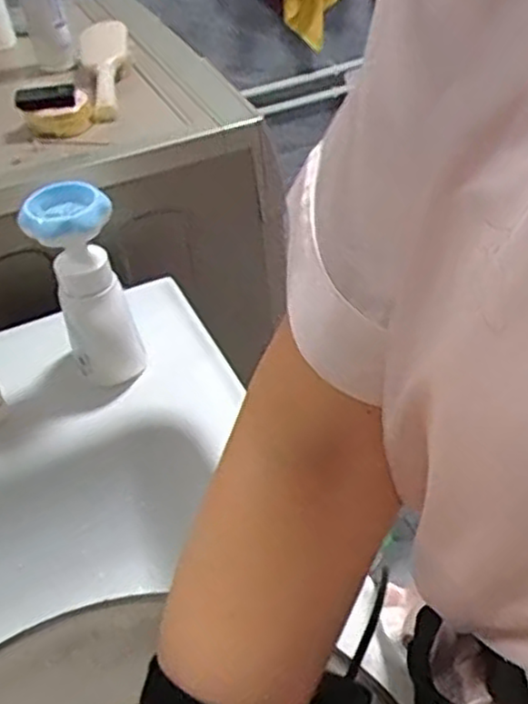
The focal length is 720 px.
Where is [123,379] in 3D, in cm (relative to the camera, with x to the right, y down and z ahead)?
(-13.3, 2.6, 70.2)

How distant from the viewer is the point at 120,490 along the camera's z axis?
68.7 centimetres

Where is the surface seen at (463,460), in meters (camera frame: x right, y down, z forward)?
(0.061, 0.033, 0.218)

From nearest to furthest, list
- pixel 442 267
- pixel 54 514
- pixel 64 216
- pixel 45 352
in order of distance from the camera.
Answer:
pixel 442 267 → pixel 64 216 → pixel 54 514 → pixel 45 352

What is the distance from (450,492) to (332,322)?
0.08 metres

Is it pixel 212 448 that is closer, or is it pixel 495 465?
pixel 495 465

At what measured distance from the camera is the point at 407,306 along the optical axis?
247mm

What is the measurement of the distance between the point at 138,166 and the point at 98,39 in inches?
8.80

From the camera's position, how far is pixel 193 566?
1.044ft

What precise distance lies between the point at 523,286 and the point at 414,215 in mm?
57

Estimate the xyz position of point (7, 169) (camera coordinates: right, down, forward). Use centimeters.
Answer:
(-26.0, -18.6, 75.5)

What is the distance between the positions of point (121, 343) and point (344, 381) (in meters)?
0.43

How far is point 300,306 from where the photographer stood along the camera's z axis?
0.29m

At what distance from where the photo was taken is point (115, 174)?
2.548 ft

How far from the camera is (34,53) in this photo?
0.91 metres

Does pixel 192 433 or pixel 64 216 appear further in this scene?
pixel 192 433

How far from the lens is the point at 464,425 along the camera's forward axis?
21.3cm

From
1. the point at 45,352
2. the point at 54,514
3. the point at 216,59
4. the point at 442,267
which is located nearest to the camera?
the point at 442,267

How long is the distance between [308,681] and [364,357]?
14.8 centimetres

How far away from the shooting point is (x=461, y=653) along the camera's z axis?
0.36 metres

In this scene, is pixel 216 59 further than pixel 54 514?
Yes

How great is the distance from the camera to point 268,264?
0.97 m

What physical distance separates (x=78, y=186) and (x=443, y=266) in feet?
1.49
